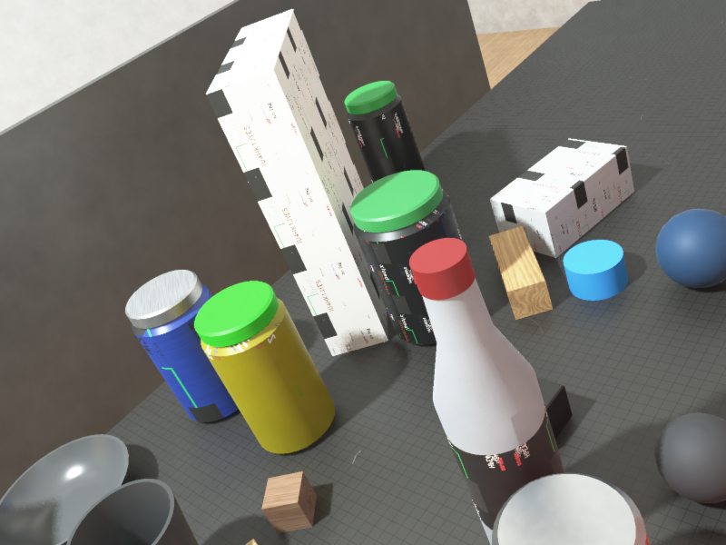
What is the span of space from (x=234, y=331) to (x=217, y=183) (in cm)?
61.4

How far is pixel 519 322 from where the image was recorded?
26.04 inches

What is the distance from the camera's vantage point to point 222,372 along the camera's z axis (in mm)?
578

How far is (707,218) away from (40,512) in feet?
2.103

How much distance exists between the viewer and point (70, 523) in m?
0.642

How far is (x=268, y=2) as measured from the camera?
45.10 inches

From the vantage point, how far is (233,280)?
1.170m

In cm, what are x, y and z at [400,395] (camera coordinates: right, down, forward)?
(3.3, 10.9, 63.7)

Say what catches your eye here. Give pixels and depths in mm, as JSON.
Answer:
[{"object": "bowl", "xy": [62, 490], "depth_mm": 683}, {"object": "block", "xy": [289, 502], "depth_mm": 538}, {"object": "ball", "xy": [693, 248], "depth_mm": 579}]

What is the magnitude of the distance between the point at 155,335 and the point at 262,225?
1.902 feet

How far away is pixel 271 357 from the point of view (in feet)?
1.866

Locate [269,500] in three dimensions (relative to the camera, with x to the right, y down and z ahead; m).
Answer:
(-0.071, 0.173, 0.547)

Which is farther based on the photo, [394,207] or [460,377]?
[394,207]

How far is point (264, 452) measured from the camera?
2.089ft

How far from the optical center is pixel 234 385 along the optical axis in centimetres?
58.1

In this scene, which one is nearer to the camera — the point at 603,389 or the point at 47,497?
the point at 603,389

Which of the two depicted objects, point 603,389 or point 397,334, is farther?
point 397,334

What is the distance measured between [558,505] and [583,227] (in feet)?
1.395
